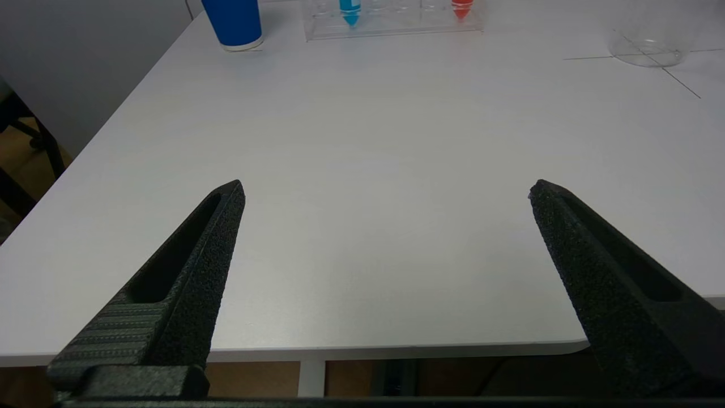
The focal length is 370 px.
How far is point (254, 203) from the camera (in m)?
0.29
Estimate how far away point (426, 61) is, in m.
0.44
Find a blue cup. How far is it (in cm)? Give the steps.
Pixel: (238, 34)
Opposite edges: (212, 26), (260, 22)
Size in pixels = √((260 - 212)² + (26 - 22)²) = 48 px
Real size ≈ 6.1 cm
Distance = focal length · real size / size in pixels = 370 · 6.1 / 48 = 47.0 cm
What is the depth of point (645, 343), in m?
0.07
